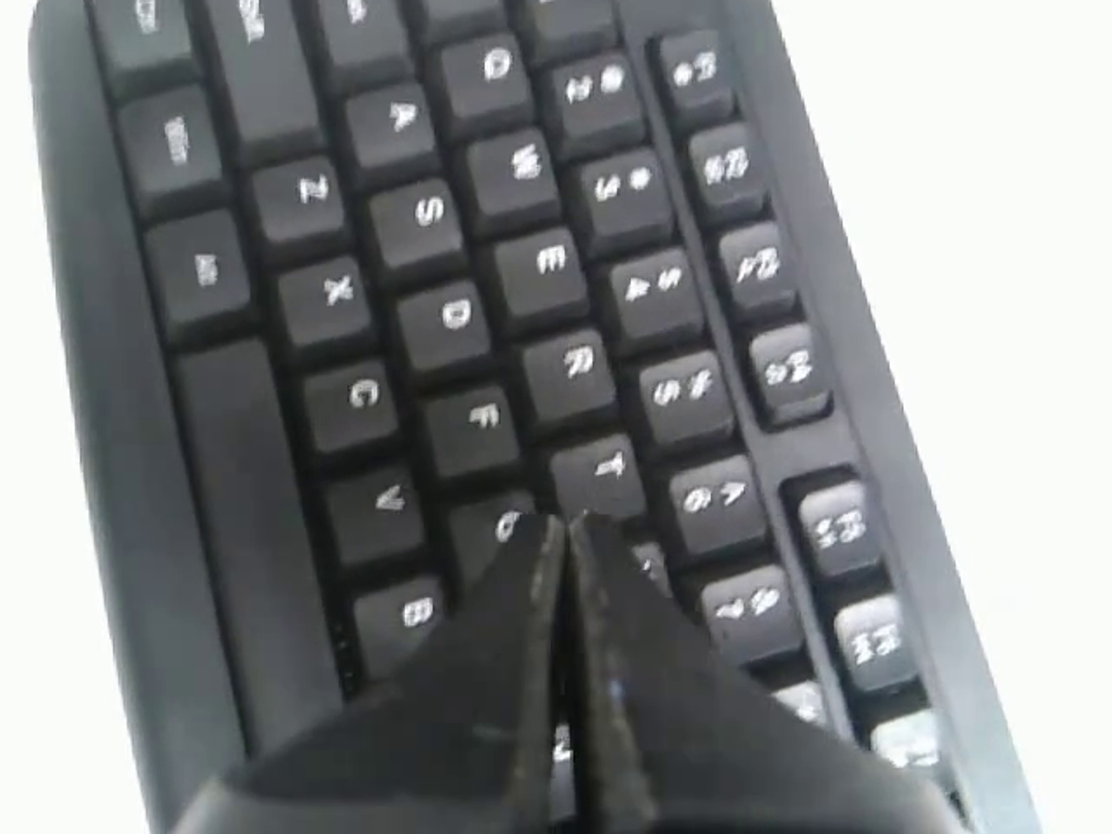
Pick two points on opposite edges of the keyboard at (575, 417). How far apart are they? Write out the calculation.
Actual span ≈ 14.6 cm
Edge pixels: (77, 417), (902, 417)
Apparent span = 902 − 77 = 825 px
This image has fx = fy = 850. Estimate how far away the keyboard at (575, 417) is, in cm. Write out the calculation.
Distance = focal length × actual span / apparent span = 850 × 14.6 / 825 = 15.0 cm
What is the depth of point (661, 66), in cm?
15.8
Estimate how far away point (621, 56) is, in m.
0.158
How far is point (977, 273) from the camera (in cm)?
17.5
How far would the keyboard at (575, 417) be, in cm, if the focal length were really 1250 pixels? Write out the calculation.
Distance = focal length × actual span / apparent span = 1250 × 14.6 / 825 = 22.1 cm
